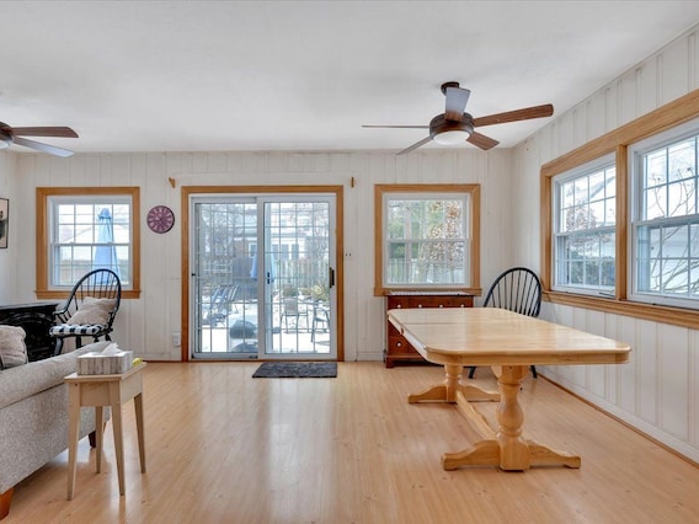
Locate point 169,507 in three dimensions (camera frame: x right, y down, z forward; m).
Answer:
(-0.87, 1.18, 1.86)

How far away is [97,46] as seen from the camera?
2358 mm

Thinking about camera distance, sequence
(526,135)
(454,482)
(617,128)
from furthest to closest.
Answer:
(526,135) → (617,128) → (454,482)

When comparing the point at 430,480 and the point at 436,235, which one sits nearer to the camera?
the point at 430,480

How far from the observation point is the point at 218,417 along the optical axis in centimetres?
294

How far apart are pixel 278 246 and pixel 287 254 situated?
136mm

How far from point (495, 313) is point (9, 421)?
3169 mm

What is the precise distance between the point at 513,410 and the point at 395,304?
86.1 inches

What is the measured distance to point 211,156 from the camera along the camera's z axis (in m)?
4.66

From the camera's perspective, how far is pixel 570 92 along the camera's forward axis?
3173 mm

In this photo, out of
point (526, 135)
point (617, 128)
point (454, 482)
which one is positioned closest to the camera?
point (454, 482)

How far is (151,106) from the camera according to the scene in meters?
3.29

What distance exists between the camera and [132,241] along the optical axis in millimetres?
4622

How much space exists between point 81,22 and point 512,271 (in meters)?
4.18

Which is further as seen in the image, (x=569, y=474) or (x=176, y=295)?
(x=176, y=295)

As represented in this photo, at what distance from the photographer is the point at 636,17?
220 centimetres

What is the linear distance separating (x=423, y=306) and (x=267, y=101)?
2.61 m

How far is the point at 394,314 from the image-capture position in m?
3.18

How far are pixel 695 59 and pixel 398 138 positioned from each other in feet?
7.83

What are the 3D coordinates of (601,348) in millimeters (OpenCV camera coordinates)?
(1193, 412, 1888)

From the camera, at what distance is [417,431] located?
273 centimetres

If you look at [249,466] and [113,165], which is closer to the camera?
[249,466]

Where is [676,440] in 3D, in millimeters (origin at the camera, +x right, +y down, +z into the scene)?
(1991, 1092, 2439)
